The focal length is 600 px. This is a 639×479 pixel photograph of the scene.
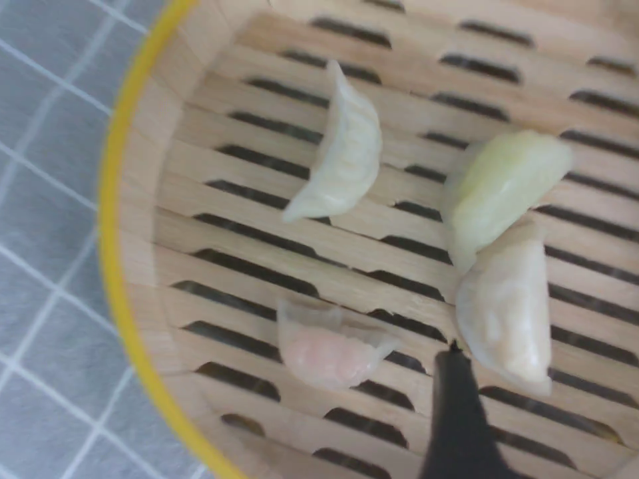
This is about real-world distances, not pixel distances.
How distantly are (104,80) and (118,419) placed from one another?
5.70 inches

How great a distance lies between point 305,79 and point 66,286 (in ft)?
0.447

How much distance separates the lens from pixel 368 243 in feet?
0.715

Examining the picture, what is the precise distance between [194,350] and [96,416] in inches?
2.67

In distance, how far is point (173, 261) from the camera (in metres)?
0.223

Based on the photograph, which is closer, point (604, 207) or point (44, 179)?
point (604, 207)

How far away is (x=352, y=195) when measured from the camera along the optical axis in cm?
21.6

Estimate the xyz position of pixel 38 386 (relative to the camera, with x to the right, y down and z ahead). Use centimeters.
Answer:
(-12.0, 6.3, 26.2)

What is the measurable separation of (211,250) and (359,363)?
0.230ft

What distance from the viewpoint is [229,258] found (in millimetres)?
227

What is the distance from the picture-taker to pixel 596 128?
0.218 meters

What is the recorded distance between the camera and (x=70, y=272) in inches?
10.34

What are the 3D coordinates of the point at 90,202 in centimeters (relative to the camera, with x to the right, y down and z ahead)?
(-9.8, -1.6, 26.3)

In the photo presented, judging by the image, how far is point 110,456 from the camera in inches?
10.01

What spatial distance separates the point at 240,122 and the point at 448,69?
78mm

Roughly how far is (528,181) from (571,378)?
0.233 ft

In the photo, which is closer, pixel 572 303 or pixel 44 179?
pixel 572 303

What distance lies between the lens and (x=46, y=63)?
0.270 metres

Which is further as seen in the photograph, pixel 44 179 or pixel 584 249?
pixel 44 179

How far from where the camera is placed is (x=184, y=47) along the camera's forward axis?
19.9 centimetres

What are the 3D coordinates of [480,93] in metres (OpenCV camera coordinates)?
(0.058, -0.053, 0.219)
